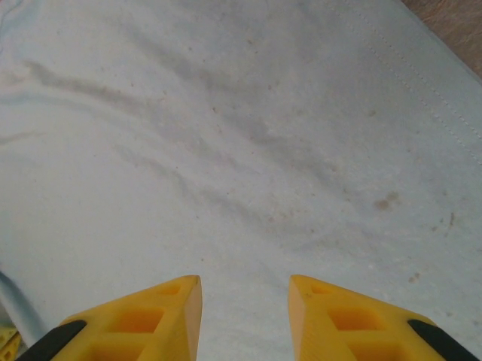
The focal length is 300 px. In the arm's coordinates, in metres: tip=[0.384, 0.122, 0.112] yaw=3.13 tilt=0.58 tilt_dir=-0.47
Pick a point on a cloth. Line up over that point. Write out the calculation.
Cloth: pixel (245, 144)
Spot straight below the gripper: (325, 210)
Offset right in the image ≈ -0.052 m
Offset up in the image ≈ 0.035 m
Image right, in the arm's axes = (cos(yaw), sin(yaw)) = (cos(3.13), sin(3.13)) = (-1.000, 0.012)
Image up, in the arm's axes = (-sin(yaw), cos(yaw)) = (-0.012, -1.000)
Move = offset right · image right + offset up · image up = -0.052 · (-1.000, 0.012) + 0.035 · (-0.012, -1.000) = (0.052, -0.036) m
Goal = tip + move = (0.384, 0.122) + (0.052, -0.036) = (0.436, 0.086) m
Length of the move = √(0.052² + (-0.036)²) = 0.063 m
Lined up already (within 0.02 m)? 0.063 ≥ 0.02, so no
